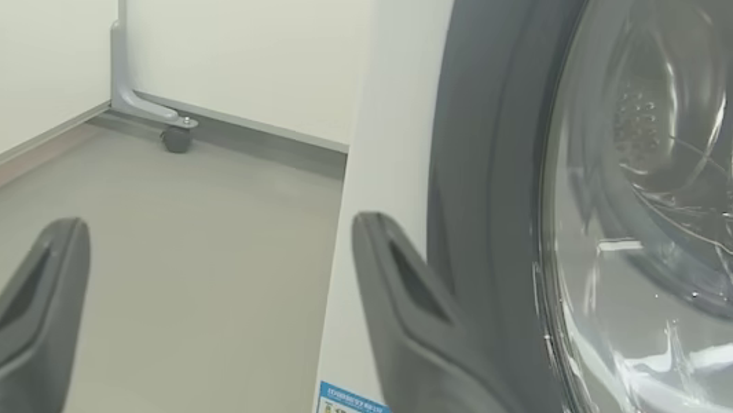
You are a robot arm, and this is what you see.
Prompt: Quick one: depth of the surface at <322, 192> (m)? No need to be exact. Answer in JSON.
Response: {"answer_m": 1.05}

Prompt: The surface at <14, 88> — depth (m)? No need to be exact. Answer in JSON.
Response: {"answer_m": 0.89}

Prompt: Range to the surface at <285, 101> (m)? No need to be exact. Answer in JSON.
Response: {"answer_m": 1.03}

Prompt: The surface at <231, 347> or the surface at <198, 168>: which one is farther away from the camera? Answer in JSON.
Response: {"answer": "surface at <198, 168>"}

